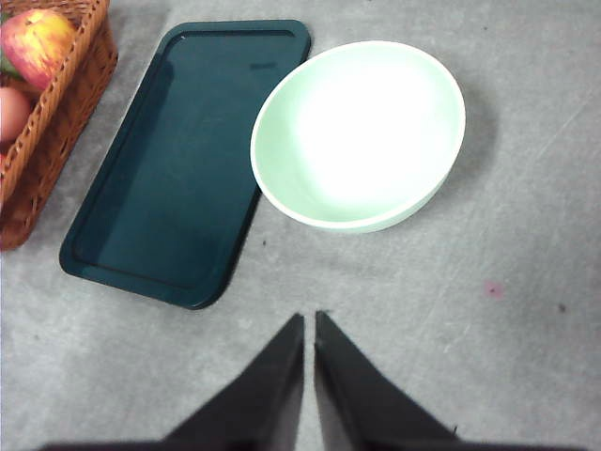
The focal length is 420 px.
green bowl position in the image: column 357, row 136
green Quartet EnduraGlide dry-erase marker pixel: not found
